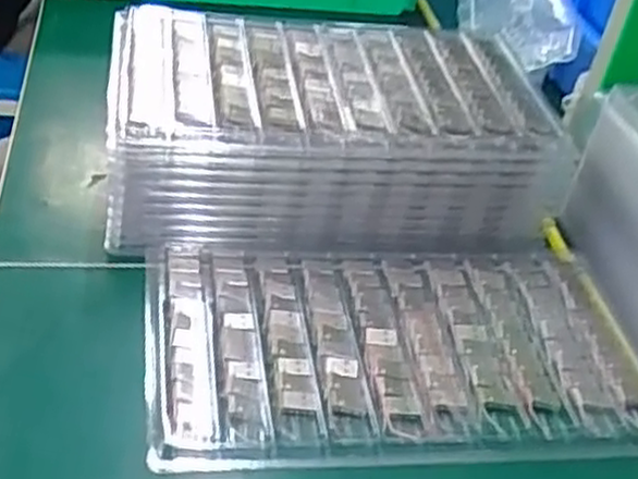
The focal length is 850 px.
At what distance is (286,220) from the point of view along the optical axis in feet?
1.823

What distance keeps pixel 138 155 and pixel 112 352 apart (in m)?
0.119

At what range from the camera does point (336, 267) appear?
546mm

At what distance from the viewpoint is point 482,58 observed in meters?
0.633

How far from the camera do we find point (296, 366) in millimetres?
475

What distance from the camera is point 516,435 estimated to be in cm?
46.2

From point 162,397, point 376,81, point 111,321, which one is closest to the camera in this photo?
point 162,397

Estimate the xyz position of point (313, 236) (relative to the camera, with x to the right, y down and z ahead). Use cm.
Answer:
(-0.4, -0.2, 57.2)

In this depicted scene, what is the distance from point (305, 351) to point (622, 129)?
27.7cm

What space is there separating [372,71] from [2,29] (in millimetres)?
856

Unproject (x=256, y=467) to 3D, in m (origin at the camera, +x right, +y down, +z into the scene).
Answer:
(-0.032, 0.116, 0.426)

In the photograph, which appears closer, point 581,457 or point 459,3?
point 581,457

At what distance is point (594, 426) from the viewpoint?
476 millimetres

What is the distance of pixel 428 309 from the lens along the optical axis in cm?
53.0

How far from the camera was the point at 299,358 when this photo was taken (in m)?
0.480

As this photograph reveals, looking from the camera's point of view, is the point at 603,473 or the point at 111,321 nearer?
the point at 603,473

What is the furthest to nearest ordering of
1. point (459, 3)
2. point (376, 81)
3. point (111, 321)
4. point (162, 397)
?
point (459, 3), point (376, 81), point (111, 321), point (162, 397)

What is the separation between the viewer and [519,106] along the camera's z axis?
566mm

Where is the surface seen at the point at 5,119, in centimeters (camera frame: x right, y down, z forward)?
(-66.6, -25.6, 177.5)

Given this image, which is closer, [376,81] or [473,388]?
[473,388]

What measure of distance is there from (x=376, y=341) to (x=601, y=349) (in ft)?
0.451

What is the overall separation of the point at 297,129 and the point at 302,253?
3.25 inches

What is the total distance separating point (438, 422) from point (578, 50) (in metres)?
0.375
